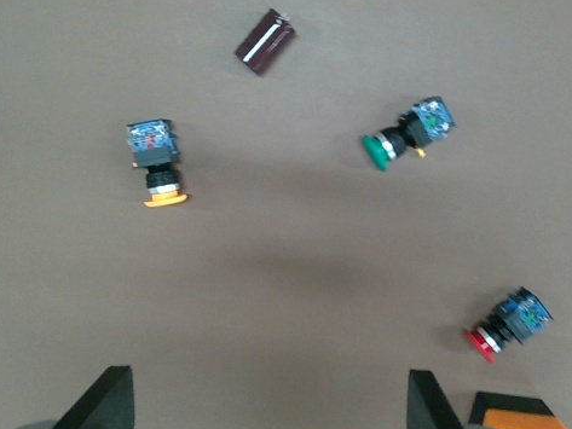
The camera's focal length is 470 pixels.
- How far does the dark brown glossy block at pixel <258, 51> extend at its longest? A rough figure will do. Use a full sentence.
- The estimate for the length of the dark brown glossy block at pixel <258, 51> is 0.05 m.
- Where along the depth axis is the dark brown glossy block at pixel <258, 51>, counting from the camera? A rough figure will do. Use a full sentence.
- The dark brown glossy block at pixel <258, 51> sits 0.41 m from the camera.
- Any idea how wide the dark brown glossy block at pixel <258, 51> is? A rough figure will do. Use a full sentence.
- The width of the dark brown glossy block at pixel <258, 51> is 0.03 m.
